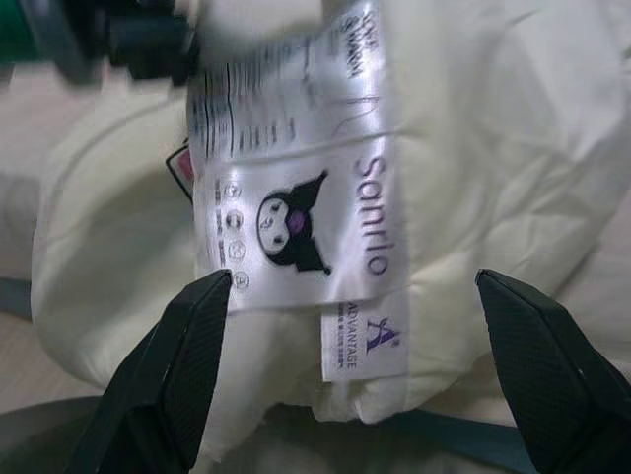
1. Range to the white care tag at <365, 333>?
about 15.3cm
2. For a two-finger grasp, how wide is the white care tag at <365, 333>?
about 3.3cm
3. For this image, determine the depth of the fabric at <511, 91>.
about 15.9cm
